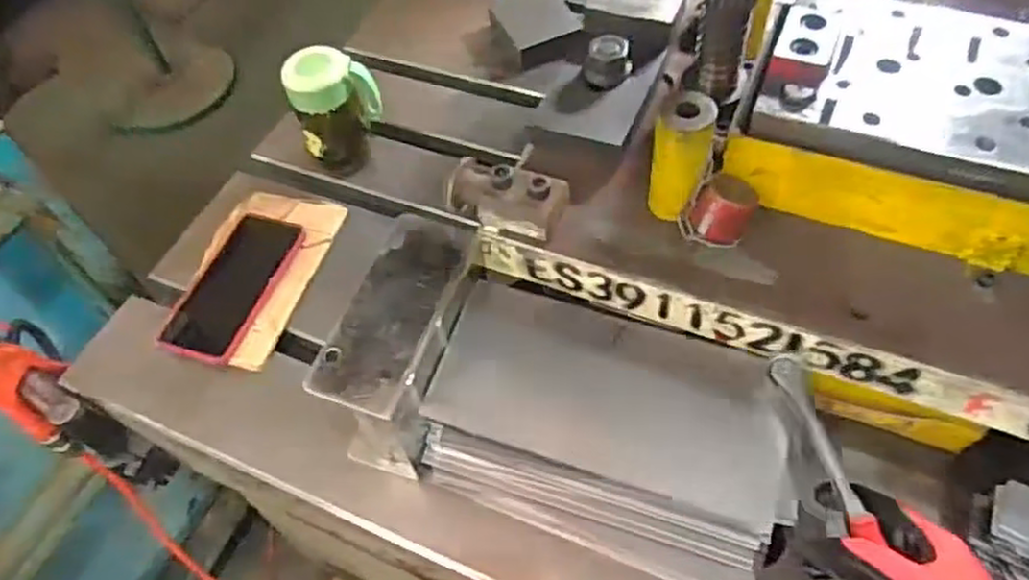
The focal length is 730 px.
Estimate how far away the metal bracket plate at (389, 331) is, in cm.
58.2
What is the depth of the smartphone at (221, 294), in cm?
69.7
